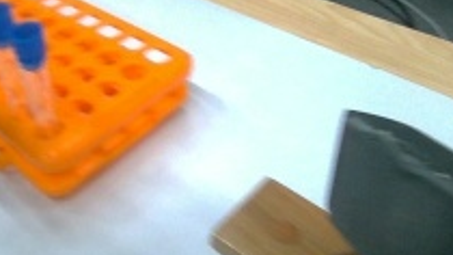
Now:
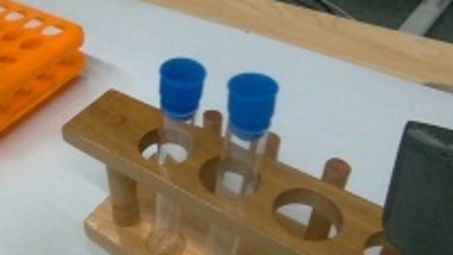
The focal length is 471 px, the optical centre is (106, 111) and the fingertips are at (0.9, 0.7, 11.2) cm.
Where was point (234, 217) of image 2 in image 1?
out of view
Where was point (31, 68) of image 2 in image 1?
[136, 104]
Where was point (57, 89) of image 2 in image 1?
[155, 124]
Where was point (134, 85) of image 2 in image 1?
[240, 122]
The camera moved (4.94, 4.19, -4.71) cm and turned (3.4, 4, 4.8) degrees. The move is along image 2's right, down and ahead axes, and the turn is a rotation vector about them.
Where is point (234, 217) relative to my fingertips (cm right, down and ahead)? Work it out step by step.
In image 1: out of view, so can't triangulate
Depth ~ 16.4 cm
Right of the camera = (x - centre x) * depth / focal length = (234 - 106) * 16.4 / 471 = 4.5 cm
Down from the camera = (y - centre y) * depth / focal length = (217 - 111) * 16.4 / 471 = 3.7 cm
From the fingertips = (right, down, depth) - fingertips = (4.5, 3.7, 16.4) - (0.9, 0.7, 11.2) = (3.6, 3.0, 5.2) cm
Between the fingers? no
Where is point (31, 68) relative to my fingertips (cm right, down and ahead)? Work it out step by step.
In image 1: (136, 104)
Lens distortion: small
With the camera's turn undone = (136, 104) rotated by (-3.4, -4, -4.8) degrees = (104, 131)
Disparity in x = 104 - 31 = 73 px
Pixels from centre = 104 - 106 = -2 px
Depth = (focal length * move right - pixels from centre * move ahead) / disparity = (471 * 4.94 - (-2) * (-4.71)) / 73 = (2326.74 - 9.42) / 73 = 2317.32 / 73 = 31.7 cm
Right of the camera = (x - centre x) * depth / focal length = (31 - 106) * 31.7 / 471 = -5.0 cm
Down from the camera = (y - centre y) * depth / focal length = (68 - 111) * 31.7 / 471 = -2.9 cm
From the fingertips = (right, down, depth) - fingertips = (-5.0, -2.9, 31.7) - (0.9, 0.7, 11.2) = (-5.9, -3.6, 20.5) cm
Between the fingers? no
